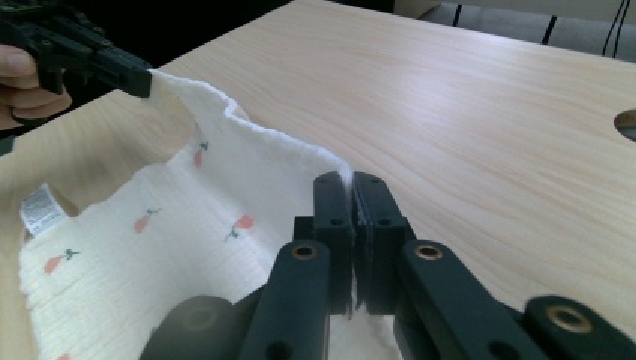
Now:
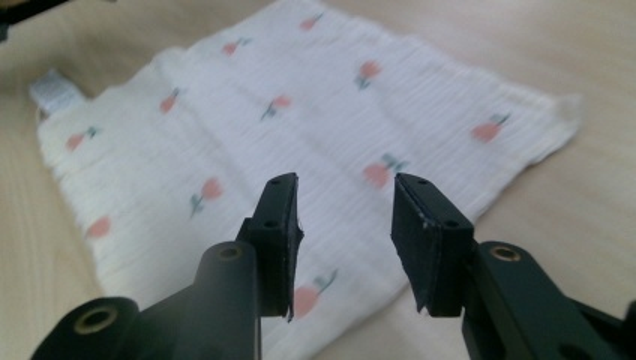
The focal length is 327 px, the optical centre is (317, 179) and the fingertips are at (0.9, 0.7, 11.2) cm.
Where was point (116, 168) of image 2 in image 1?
[86, 295]
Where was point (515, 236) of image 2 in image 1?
out of view
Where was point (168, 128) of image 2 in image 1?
[139, 250]
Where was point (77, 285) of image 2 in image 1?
out of view
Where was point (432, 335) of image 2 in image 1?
out of view
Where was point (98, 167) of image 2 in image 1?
[69, 293]
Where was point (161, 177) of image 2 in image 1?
[126, 306]
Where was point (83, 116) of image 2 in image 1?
[63, 237]
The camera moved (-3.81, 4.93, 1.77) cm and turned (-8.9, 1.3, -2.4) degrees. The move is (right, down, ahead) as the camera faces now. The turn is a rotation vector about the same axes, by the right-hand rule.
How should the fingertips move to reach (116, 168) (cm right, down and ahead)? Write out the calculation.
Match in image 1: (86, 295)
Lens distortion: small
Without the rotation = (86, 295) rotated by (8.9, -1.3, 2.4) degrees = (81, 232)
Parallax in y = 232 - 168 = 64 px
Pixels from centre = 232 - 179 = 53 px
Depth = (focal length · move down - pixels from centre · move ahead) / parallax = (327 · 4.93 - 53 · 1.77) / 64 = (1612.11 - 93.81) / 64 = 1518.3 / 64 = 23.7 cm
Right of the camera ≈ -14.7 cm
Down from the camera ≈ -0.8 cm
From the fingertips = (right, down, depth) - fingertips = (-14.7, -0.8, 23.7) - (0.9, 0.7, 11.2) = (-15.6, -1.5, 12.5) cm
Is that point where the fingertips would close? no
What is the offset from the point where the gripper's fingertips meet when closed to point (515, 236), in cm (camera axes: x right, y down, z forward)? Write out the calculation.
Match in image 1: out of view, so can't triangulate
Estimated depth ≈ 16.1 cm
Right of the camera = (x - centre x) · depth / focal length = (515 - 317) · 16.1 / 327 = 9.7 cm
Down from the camera = (y - centre y) · depth / focal length = (236 - 179) · 16.1 / 327 = 2.8 cm
From the fingertips = (right, down, depth) - fingertips = (9.7, 2.8, 16.1) - (0.9, 0.7, 11.2) = (8.8, 2.1, 4.9) cm
Is that point where the fingertips would close? no
